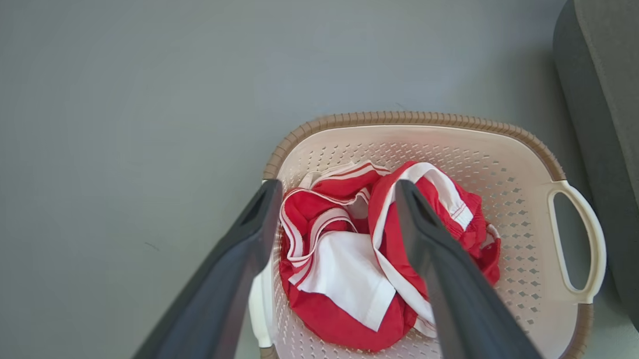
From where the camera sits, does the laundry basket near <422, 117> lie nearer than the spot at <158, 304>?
Yes

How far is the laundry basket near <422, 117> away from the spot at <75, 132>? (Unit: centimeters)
Around 38.3cm

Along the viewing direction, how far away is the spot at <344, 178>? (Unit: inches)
Around 11.4in

